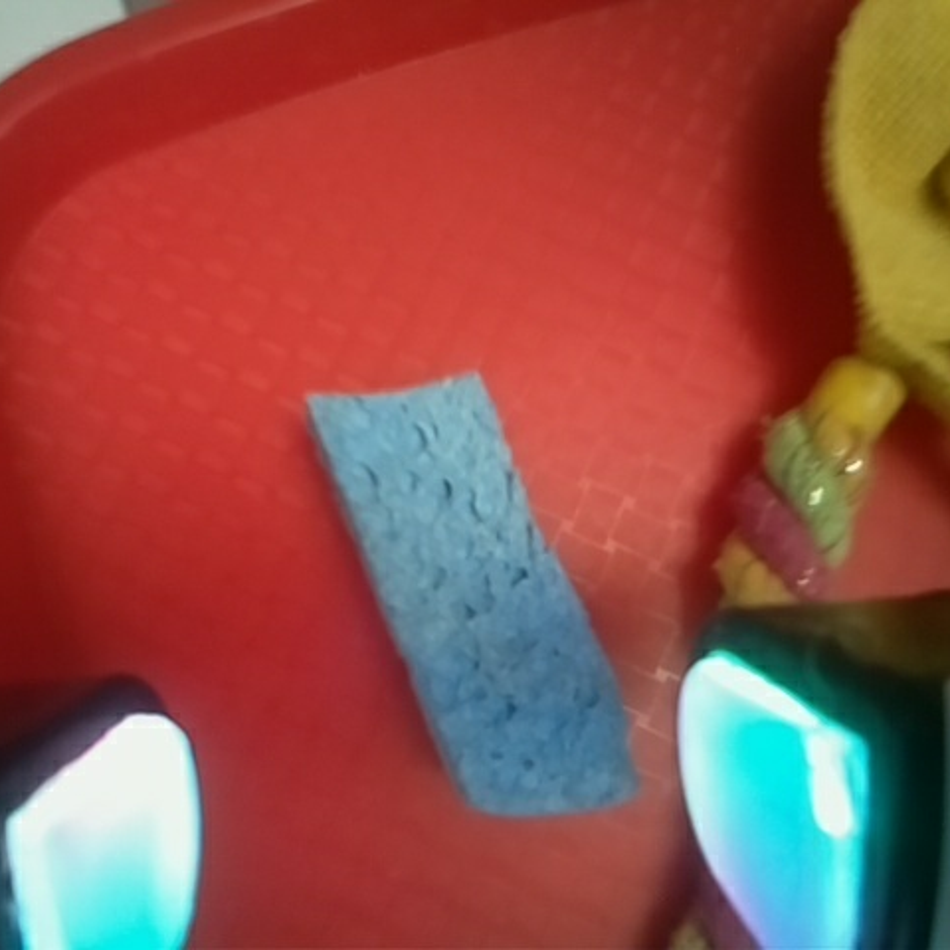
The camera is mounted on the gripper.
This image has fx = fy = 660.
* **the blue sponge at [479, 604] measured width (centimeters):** 2.6
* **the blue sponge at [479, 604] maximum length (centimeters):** 6.6
